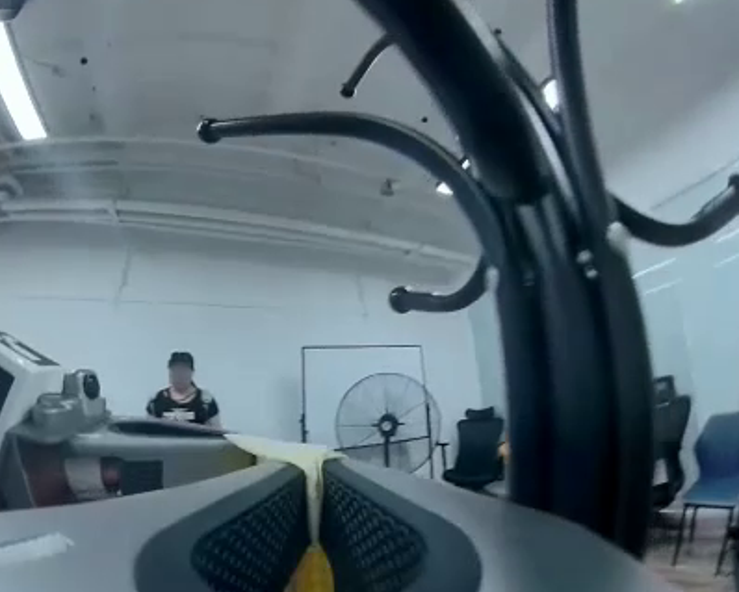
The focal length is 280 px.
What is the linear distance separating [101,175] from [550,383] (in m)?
3.329

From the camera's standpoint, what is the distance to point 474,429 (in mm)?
2786

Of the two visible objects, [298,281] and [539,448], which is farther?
[298,281]

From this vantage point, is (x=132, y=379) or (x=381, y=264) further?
(x=381, y=264)

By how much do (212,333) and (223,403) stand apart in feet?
2.052

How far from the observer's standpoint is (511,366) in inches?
4.08

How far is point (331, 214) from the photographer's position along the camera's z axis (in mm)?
3091

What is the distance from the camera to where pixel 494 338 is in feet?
10.136

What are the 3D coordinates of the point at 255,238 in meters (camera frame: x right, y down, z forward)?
(-0.992, -0.524, 2.329)

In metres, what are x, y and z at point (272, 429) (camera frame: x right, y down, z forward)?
(-0.820, 1.155, 2.151)

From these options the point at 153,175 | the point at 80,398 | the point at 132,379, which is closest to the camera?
the point at 80,398

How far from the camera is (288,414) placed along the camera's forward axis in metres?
2.272

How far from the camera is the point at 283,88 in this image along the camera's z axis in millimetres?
2076

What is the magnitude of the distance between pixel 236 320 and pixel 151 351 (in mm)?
796

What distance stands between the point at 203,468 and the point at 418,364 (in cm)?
271.0

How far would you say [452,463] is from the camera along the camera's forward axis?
9.081 feet

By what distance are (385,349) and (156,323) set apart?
2062mm

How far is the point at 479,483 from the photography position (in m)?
2.158

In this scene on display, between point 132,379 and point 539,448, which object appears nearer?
point 539,448

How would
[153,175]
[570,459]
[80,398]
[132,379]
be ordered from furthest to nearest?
[153,175], [132,379], [80,398], [570,459]

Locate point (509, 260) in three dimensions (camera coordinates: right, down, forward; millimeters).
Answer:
(57, -15, 111)

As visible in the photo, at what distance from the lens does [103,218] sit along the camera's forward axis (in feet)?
5.301

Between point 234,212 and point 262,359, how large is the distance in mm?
1289
